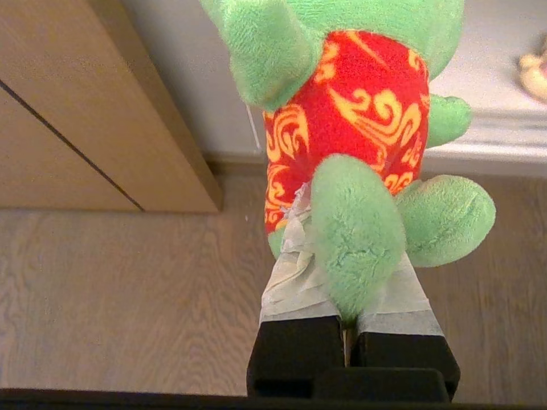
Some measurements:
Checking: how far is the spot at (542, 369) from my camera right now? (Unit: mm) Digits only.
580

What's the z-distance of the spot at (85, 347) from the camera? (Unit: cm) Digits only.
66.8

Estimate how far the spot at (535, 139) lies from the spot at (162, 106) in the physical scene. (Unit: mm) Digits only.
667

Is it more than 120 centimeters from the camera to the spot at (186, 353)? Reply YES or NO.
NO

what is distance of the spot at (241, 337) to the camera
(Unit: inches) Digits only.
25.4

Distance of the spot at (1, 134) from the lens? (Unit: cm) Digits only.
50.7

